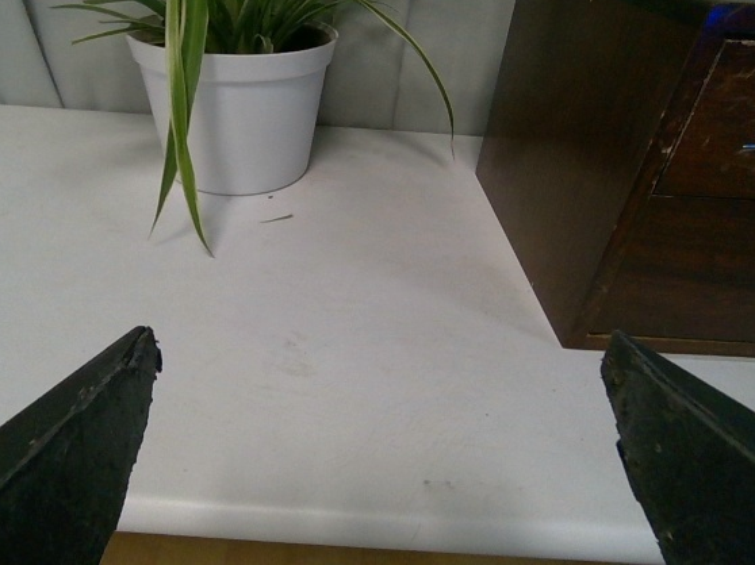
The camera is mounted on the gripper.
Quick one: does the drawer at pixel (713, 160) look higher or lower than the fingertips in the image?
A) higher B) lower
A) higher
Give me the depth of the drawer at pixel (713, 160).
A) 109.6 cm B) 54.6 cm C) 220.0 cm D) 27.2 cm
D) 27.2 cm
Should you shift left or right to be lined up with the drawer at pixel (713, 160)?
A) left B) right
B) right
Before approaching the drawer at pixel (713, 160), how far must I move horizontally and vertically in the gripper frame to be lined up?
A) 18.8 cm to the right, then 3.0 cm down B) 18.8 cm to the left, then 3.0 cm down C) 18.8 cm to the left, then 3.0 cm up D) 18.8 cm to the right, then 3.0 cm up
A) 18.8 cm to the right, then 3.0 cm down
